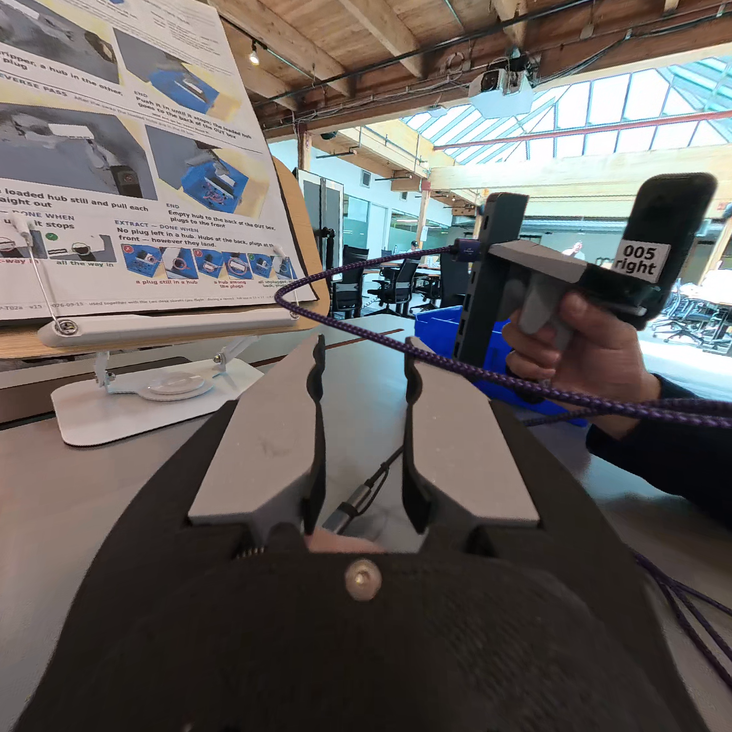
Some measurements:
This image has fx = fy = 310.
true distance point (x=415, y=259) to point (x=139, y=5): 4.012 m
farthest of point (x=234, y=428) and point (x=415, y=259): point (x=415, y=259)
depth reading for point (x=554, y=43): 3.263 m
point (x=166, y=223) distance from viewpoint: 0.294 m
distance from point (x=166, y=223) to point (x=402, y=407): 0.333 m
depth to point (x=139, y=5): 0.346 m
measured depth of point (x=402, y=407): 0.418 m
